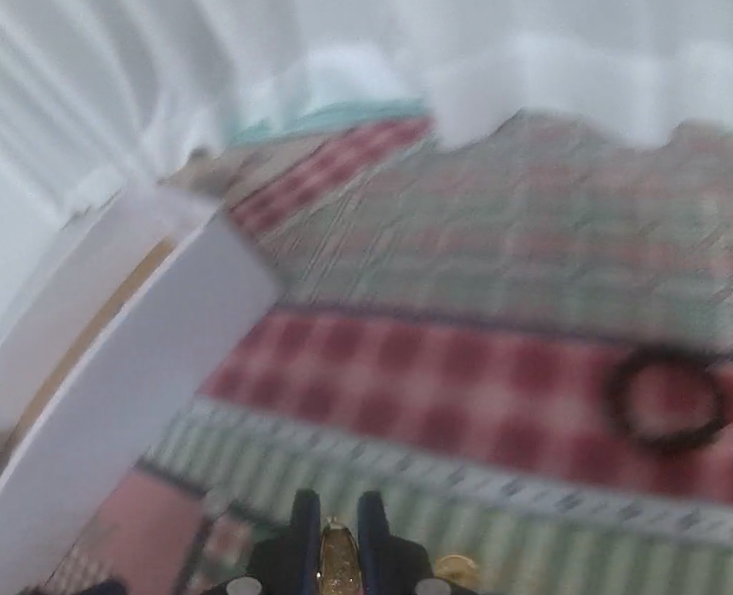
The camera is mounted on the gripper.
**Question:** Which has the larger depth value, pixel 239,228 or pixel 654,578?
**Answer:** pixel 239,228

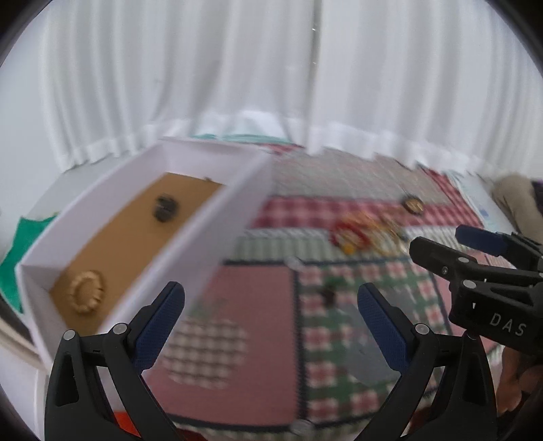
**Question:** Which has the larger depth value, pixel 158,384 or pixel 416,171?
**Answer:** pixel 416,171

